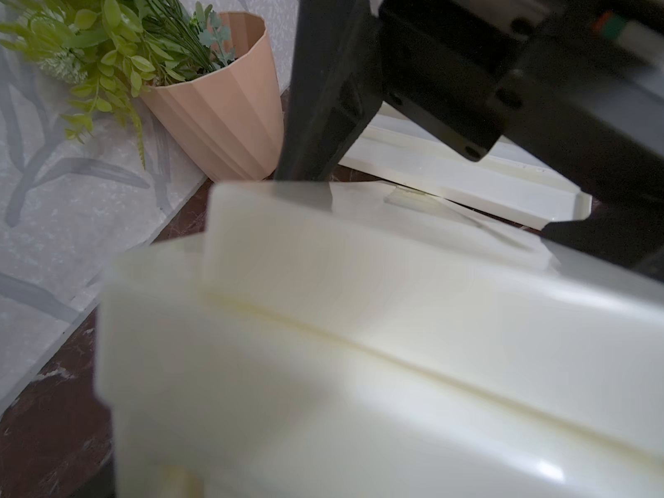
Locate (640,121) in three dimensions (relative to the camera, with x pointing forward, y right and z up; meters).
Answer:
(0.061, 0.067, 0.026)

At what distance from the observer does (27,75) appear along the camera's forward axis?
312 mm

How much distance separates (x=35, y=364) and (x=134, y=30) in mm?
422

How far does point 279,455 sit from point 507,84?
3.75 inches

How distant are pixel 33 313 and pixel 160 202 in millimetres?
221

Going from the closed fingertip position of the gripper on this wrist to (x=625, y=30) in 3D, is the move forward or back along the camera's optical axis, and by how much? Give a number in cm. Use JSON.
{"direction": "back", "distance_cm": 3.5}

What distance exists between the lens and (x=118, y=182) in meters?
0.42

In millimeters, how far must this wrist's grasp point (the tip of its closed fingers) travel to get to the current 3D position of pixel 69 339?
464

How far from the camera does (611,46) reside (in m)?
0.06

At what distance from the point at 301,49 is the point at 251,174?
40.9 centimetres

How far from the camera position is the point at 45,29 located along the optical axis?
24.9 cm

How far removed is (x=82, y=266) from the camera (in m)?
0.41

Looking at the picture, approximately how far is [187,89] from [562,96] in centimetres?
37.0

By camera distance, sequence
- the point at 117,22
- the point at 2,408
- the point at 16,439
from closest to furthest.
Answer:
the point at 117,22
the point at 16,439
the point at 2,408

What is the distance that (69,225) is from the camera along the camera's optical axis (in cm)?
38.2

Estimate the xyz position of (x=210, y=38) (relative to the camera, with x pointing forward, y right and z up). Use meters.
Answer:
(0.402, -0.177, 0.287)

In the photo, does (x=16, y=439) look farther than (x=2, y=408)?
No

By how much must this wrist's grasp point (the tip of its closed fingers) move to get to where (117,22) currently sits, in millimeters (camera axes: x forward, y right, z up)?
(153, -193, 242)

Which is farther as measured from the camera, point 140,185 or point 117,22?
point 140,185

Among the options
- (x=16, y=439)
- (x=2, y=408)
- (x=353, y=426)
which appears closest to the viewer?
(x=353, y=426)

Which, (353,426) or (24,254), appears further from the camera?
(24,254)

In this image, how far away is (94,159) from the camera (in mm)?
389

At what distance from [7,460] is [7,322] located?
0.15m

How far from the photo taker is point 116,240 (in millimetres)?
442

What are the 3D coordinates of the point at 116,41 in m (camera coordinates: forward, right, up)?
(0.259, -0.203, 0.183)

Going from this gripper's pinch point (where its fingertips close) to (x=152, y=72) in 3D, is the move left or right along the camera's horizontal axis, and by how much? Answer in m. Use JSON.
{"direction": "left", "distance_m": 0.185}

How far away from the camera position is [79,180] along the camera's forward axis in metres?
0.38
